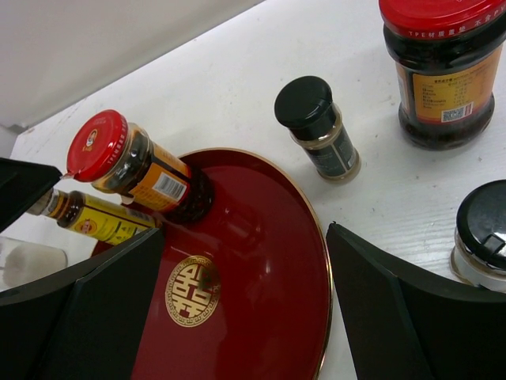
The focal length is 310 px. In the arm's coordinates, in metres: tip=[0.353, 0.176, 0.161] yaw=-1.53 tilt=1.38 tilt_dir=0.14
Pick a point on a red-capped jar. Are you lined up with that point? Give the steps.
Red-capped jar: at (113, 154)
Where the gripper would land if lowered vertically: (327, 281)
Offset right in the picture: about -0.118 m
Offset up in the picture: about 0.087 m
Picture right, in the arm's axes = (cos(yaw), sin(yaw)) = (cos(-1.53), sin(-1.53)) = (0.041, -0.999)
Picture up, in the arm's axes = (-sin(yaw), cos(yaw)) = (0.999, 0.041)
Move = offset right * picture right + offset up * picture up = -0.118 * (0.041, -0.999) + 0.087 * (0.999, 0.041) = (0.082, 0.121) m
Target = tip + move = (0.353, 0.176) + (0.082, 0.121) = (0.435, 0.297) m
Length of the move = sqrt(0.082^2 + 0.121^2) = 0.146 m
Lined up (within 0.02 m)? 0.146 >= 0.02, so no
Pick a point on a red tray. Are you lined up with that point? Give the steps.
Red tray: at (241, 306)
Where the gripper would land if lowered vertically: (327, 281)
Offset right in the picture: about -0.085 m
Offset up in the picture: about -0.012 m
Picture right, in the arm's axes = (cos(yaw), sin(yaw)) = (cos(-1.53), sin(-1.53)) = (0.041, -0.999)
Picture up, in the arm's axes = (-sin(yaw), cos(yaw)) = (0.999, 0.041)
Move = offset right * picture right + offset up * picture up = -0.085 * (0.041, -0.999) + (-0.012) * (0.999, 0.041) = (-0.015, 0.084) m
Target = tip + move = (0.353, 0.176) + (-0.015, 0.084) = (0.338, 0.260) m
Length of the move = sqrt((-0.015)^2 + 0.084^2) = 0.085 m
Lined up (within 0.02 m)? 0.085 >= 0.02, so no
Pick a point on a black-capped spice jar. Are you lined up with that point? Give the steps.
Black-capped spice jar: at (306, 110)
Where the gripper would land if lowered vertically: (327, 281)
Offset right in the picture: about 0.028 m, after correcting for the viewing angle (in raw pixels, the point is left of the landing spot)
Offset up in the picture: about 0.091 m
Picture right, in the arm's axes = (cos(yaw), sin(yaw)) = (cos(-1.53), sin(-1.53)) = (0.041, -0.999)
Picture up, in the arm's axes = (-sin(yaw), cos(yaw)) = (0.999, 0.041)
Move = offset right * picture right + offset up * picture up = 0.028 * (0.041, -0.999) + 0.091 * (0.999, 0.041) = (0.092, -0.024) m
Target = tip + move = (0.353, 0.176) + (0.092, -0.024) = (0.445, 0.152) m
Length of the move = sqrt(0.092^2 + (-0.024)^2) = 0.095 m
Lined up (within 0.02 m)? 0.095 >= 0.02, so no
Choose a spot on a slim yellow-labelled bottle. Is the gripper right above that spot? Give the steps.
Slim yellow-labelled bottle: at (84, 214)
Where the gripper would land if lowered vertically: (327, 281)
Offset right in the picture: about -0.185 m
Offset up in the picture: about 0.063 m
Picture right, in the arm's axes = (cos(yaw), sin(yaw)) = (cos(-1.53), sin(-1.53)) = (0.041, -0.999)
Picture up, in the arm's axes = (-sin(yaw), cos(yaw)) = (0.999, 0.041)
Move = offset right * picture right + offset up * picture up = -0.185 * (0.041, -0.999) + 0.063 * (0.999, 0.041) = (0.055, 0.187) m
Target = tip + move = (0.353, 0.176) + (0.055, 0.187) = (0.408, 0.363) m
Length of the move = sqrt(0.055^2 + 0.187^2) = 0.195 m
Lined up (within 0.02 m)? 0.195 >= 0.02, so no
